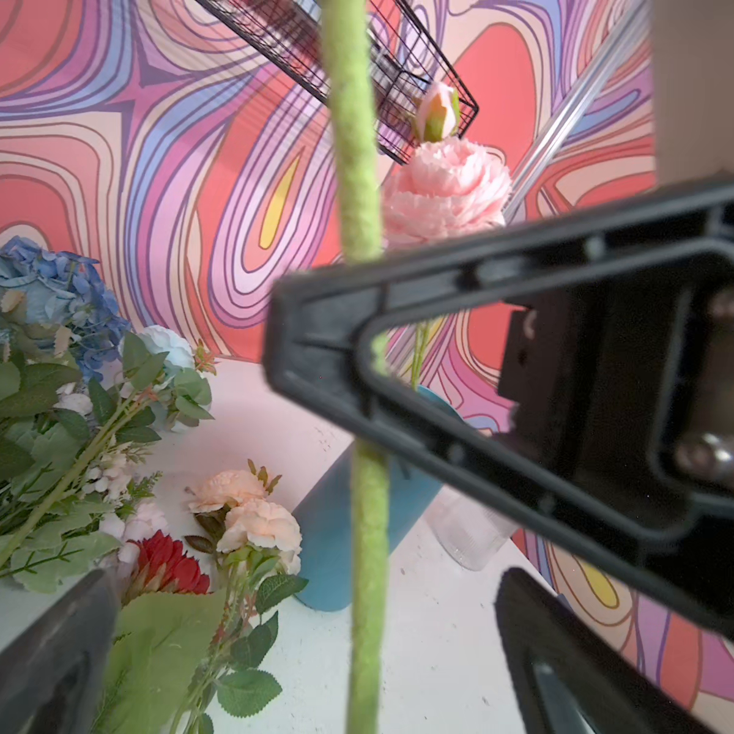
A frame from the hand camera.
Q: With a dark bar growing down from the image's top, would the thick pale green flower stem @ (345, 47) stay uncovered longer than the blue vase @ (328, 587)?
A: no
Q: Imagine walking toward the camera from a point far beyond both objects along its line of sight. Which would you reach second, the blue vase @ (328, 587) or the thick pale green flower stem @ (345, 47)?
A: the thick pale green flower stem
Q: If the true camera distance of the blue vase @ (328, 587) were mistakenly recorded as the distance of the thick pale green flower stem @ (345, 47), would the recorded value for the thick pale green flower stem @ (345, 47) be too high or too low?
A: too high
